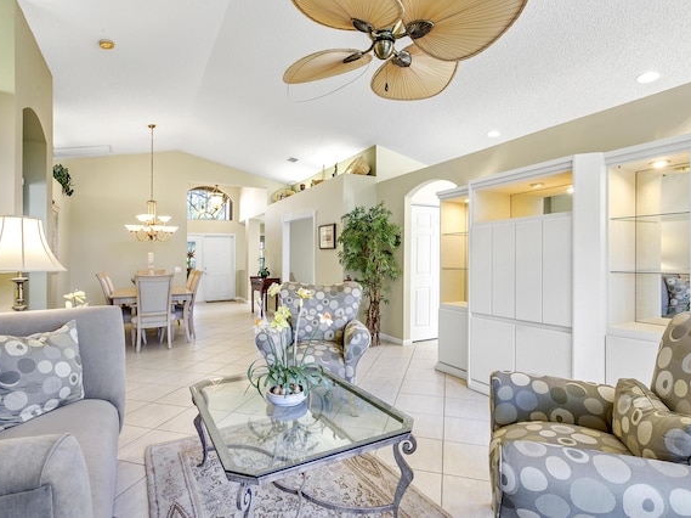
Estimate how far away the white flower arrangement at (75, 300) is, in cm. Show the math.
Edges: (63, 297), (86, 297)
Real size ≈ 16.6 cm
Size in the image = 86 − 63 = 23 px
Focal length ≈ 370 px
Depth = focal length × real size / size in the image = 370 × 16.6 / 23 = 267.0 cm
